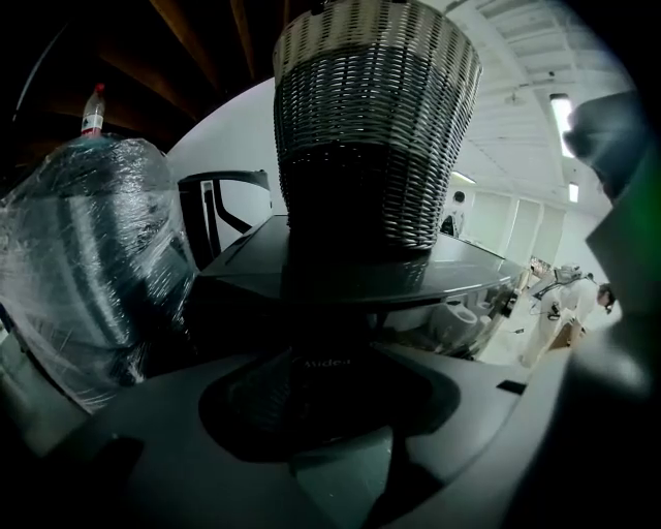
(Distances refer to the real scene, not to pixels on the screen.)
Q1. Report the point-to-point distance between the spot at pixel (432, 285) and the spot at pixel (406, 173).
A1. The estimated distance from the spot at pixel (406, 173) to the spot at pixel (432, 285) is 5.9 in.

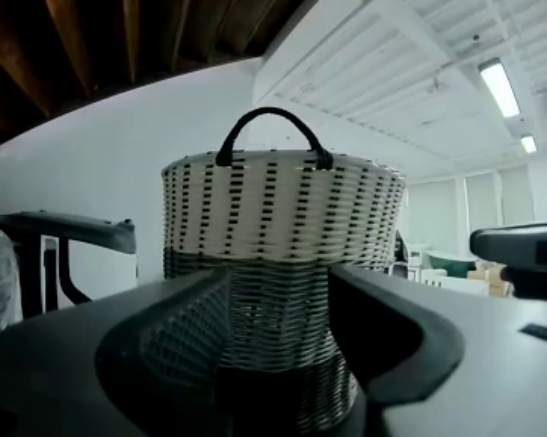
Q2. Report the point-to-point distance between the spot at pixel (206, 26) and the spot at pixel (244, 324).
A2. The estimated distance from the spot at pixel (244, 324) to the spot at pixel (206, 26) is 58.9 in.

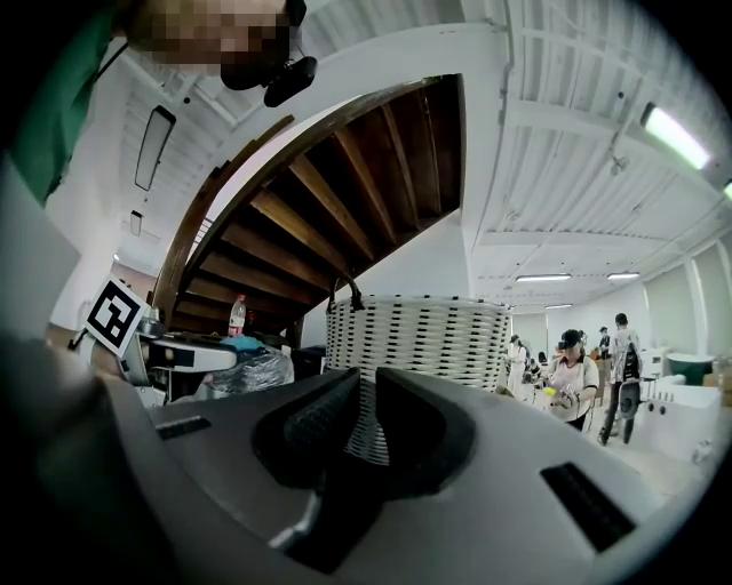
Q3. Report the point-to-point distance between the spot at pixel (366, 193) and the spot at pixel (327, 200).
A3. The estimated distance from the spot at pixel (327, 200) to the spot at pixel (366, 193) is 10.6 in.

